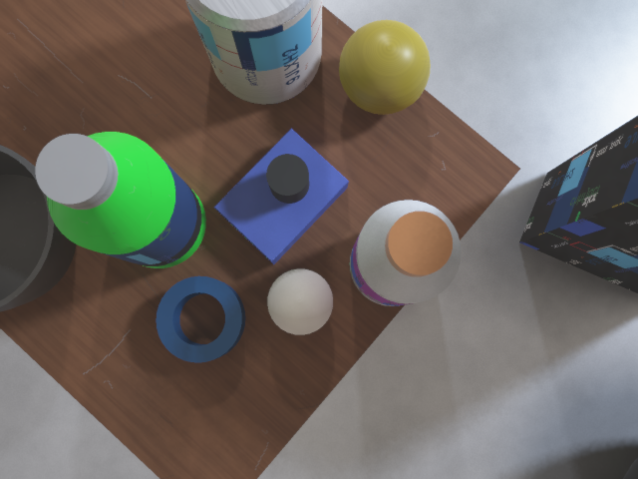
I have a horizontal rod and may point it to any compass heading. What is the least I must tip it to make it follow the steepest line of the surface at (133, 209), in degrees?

59

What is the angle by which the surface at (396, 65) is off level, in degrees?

22

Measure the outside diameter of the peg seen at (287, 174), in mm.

25

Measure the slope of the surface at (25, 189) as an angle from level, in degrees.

0

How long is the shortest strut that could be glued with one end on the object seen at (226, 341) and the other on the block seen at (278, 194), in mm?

29

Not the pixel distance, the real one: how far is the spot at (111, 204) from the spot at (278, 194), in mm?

108

